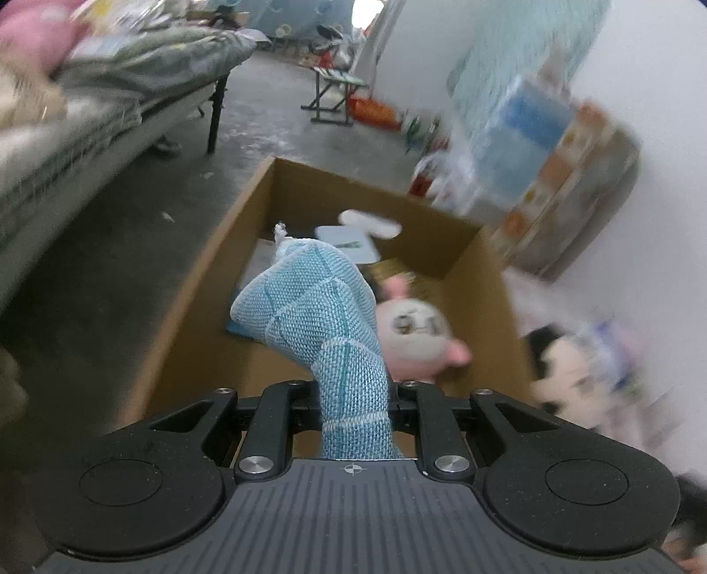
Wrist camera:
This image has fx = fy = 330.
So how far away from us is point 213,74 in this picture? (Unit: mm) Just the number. 705
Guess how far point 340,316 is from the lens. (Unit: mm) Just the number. 115
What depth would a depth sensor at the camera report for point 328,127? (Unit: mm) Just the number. 1754
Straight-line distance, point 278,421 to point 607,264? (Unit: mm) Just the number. 880
